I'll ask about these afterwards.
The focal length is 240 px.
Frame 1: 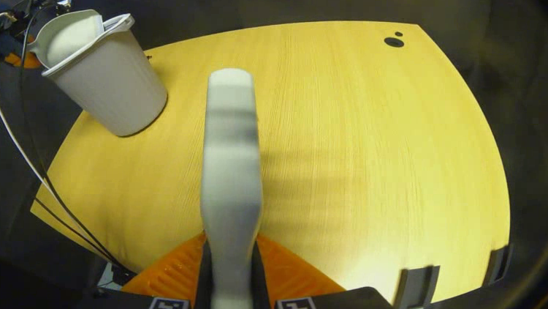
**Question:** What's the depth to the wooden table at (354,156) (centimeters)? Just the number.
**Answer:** 35.3

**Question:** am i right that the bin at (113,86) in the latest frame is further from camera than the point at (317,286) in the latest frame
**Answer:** yes

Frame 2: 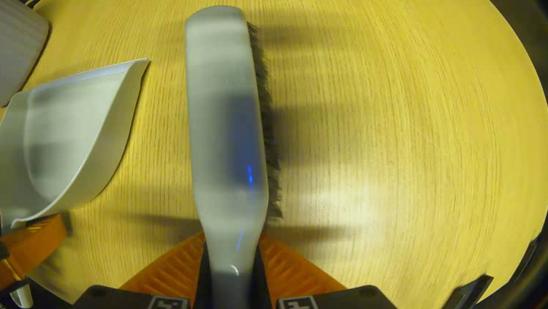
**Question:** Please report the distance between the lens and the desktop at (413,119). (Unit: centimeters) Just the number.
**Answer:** 15.9

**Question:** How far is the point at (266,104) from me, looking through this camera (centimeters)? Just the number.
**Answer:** 16.2

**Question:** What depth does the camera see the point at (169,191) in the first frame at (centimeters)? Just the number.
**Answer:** 36.6

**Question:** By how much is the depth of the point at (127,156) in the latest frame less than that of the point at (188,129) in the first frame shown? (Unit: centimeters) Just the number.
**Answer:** 28.3

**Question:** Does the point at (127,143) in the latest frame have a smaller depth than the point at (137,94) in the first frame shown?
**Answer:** yes

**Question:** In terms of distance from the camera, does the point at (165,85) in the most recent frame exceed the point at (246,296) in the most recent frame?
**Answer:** yes

